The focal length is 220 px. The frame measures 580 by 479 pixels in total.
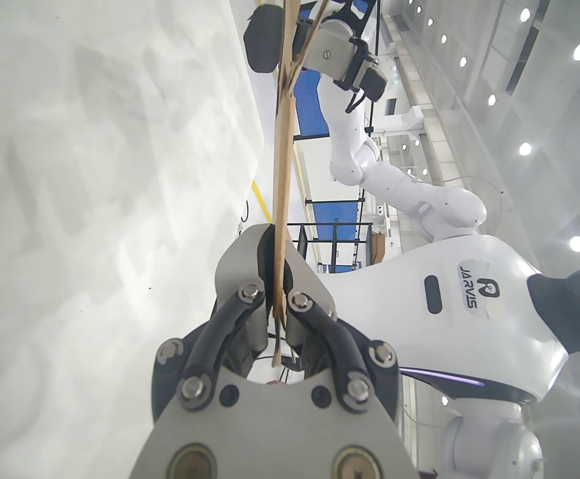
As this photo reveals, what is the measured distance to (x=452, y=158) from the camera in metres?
4.30

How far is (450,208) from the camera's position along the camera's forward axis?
48.9cm

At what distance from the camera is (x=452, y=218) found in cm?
48.7

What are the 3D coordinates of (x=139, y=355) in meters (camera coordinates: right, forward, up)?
(-0.169, 0.259, -0.138)

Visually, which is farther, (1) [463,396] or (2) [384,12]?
(2) [384,12]

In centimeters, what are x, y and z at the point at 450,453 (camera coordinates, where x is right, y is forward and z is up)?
(27.9, 30.8, -33.7)

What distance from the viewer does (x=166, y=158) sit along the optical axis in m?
0.30

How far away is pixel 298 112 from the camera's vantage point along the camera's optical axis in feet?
9.75

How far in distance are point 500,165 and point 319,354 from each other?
5129 mm

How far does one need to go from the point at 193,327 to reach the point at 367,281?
0.37 meters

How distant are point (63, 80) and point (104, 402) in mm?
312

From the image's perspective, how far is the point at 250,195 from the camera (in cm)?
195.4

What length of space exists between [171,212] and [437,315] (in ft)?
1.49

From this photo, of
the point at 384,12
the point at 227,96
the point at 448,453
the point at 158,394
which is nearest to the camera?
the point at 158,394

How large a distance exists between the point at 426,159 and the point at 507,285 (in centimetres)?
583.7

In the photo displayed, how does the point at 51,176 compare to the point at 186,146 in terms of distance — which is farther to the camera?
the point at 186,146

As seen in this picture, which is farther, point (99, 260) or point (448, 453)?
point (448, 453)

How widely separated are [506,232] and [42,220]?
4.99 m

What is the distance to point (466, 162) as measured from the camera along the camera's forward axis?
400.5 cm

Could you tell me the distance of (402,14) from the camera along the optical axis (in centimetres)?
494.1

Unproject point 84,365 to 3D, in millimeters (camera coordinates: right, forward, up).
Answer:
(-184, 193, -117)

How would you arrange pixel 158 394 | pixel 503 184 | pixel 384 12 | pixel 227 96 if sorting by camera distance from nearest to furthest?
pixel 158 394, pixel 227 96, pixel 503 184, pixel 384 12

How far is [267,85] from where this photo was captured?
7.657 ft
